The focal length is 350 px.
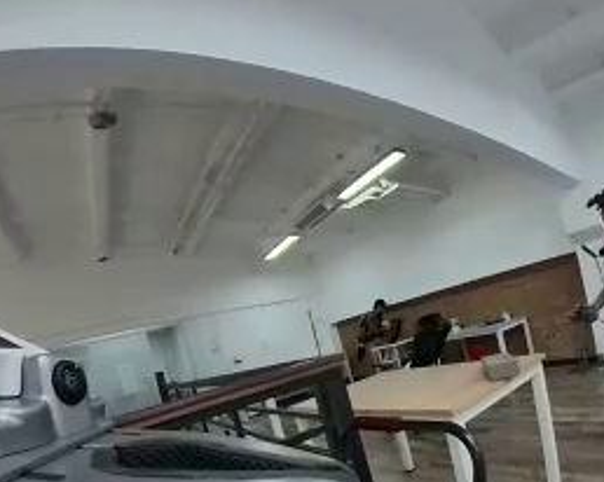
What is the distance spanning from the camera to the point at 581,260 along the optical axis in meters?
3.479

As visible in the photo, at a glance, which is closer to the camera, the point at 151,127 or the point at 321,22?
the point at 321,22

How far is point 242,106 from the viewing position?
3.732 meters

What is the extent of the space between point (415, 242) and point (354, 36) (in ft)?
14.286

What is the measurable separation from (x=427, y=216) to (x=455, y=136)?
11.398 ft

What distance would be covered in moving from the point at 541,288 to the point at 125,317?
6.594 meters

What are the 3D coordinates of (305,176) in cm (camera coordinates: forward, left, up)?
(544.9, -4.1, 95.3)

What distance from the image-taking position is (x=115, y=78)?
1.337 meters

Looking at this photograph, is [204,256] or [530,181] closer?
[530,181]

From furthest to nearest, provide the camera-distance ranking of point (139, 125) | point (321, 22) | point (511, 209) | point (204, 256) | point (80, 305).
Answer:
1. point (204, 256)
2. point (80, 305)
3. point (511, 209)
4. point (139, 125)
5. point (321, 22)

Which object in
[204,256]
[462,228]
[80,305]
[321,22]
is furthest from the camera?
[204,256]

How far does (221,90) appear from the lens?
1559 mm

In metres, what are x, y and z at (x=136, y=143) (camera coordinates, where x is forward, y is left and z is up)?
(4.063, 1.837, 1.126)

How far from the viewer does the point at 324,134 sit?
175.93 inches

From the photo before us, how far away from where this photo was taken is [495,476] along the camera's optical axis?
160.2 centimetres

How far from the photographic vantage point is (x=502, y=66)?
2.910m

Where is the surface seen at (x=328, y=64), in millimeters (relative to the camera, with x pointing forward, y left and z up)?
(1669, -99, 826)

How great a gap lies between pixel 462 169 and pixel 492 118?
2.715 meters

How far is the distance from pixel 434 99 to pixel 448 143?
1.281ft

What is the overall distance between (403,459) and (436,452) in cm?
37.6

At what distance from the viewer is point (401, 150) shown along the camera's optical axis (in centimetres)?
402.7

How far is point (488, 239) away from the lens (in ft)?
15.152

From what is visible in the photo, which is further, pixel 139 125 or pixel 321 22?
pixel 139 125
